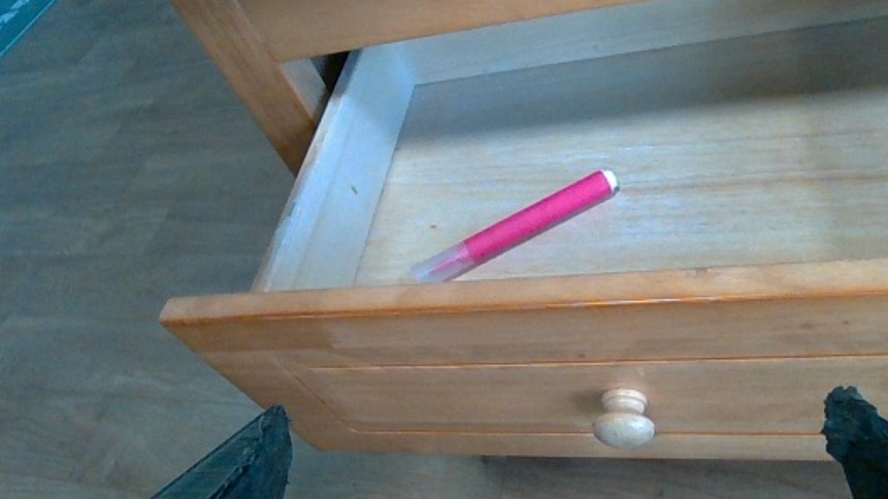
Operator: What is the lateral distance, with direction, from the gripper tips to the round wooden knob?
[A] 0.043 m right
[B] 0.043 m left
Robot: [A] 0.043 m right
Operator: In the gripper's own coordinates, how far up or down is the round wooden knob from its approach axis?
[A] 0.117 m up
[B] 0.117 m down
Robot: [B] 0.117 m down
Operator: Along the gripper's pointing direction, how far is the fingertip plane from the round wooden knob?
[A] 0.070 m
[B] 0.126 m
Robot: [B] 0.126 m
